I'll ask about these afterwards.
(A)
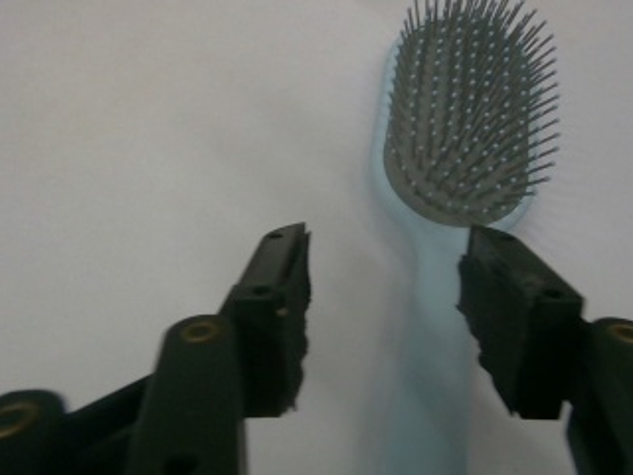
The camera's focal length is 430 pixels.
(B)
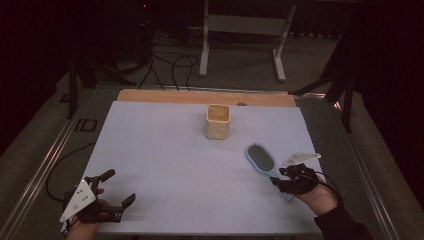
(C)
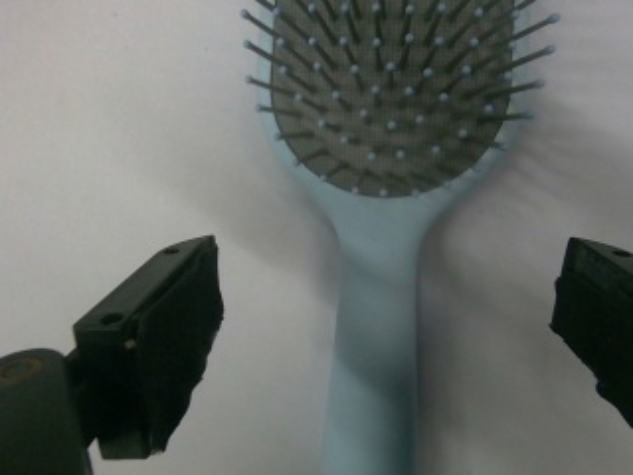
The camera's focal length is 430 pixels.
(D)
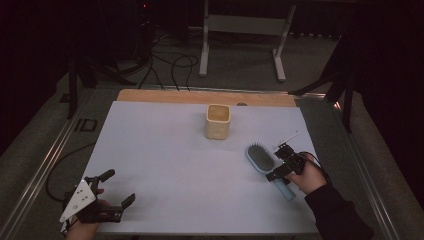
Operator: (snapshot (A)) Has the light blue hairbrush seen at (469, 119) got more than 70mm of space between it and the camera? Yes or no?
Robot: Yes
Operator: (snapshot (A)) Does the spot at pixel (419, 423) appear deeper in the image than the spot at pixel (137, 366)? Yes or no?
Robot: No
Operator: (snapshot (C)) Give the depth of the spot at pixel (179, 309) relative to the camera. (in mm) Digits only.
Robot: 79
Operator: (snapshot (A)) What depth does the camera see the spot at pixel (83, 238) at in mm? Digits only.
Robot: 188
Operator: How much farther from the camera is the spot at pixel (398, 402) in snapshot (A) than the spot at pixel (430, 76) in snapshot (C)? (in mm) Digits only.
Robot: 66
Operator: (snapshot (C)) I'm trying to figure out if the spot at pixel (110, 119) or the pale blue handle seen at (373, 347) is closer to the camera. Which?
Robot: pale blue handle seen at (373, 347)
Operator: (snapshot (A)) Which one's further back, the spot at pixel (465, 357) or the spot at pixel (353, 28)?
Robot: spot at pixel (353, 28)
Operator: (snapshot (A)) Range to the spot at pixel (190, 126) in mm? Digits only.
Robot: 206
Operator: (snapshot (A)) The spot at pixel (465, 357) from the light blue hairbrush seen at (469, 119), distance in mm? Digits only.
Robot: 92
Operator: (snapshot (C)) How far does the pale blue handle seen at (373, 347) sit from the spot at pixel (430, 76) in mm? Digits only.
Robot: 66
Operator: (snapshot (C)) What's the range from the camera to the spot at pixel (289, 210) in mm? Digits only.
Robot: 134
